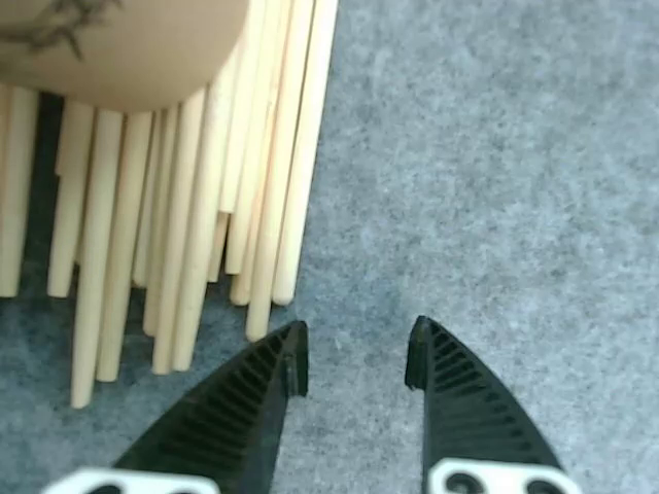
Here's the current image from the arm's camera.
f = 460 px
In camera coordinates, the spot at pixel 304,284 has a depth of 12.4 cm.
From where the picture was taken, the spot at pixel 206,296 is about 12.2 cm away.
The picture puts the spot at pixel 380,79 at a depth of 12.2 cm.
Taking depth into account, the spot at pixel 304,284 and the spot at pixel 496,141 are 6.5 cm apart.
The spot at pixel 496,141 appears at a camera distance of 12.6 cm.
